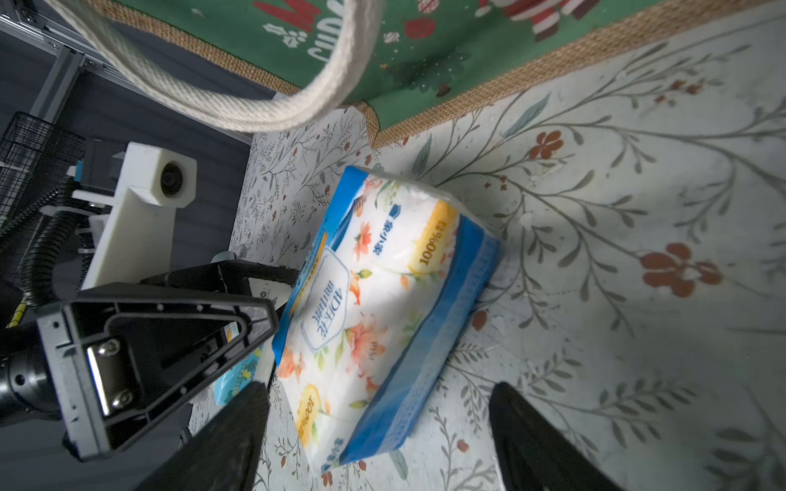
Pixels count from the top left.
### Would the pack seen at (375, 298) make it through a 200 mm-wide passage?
yep

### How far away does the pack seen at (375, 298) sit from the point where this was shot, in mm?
119

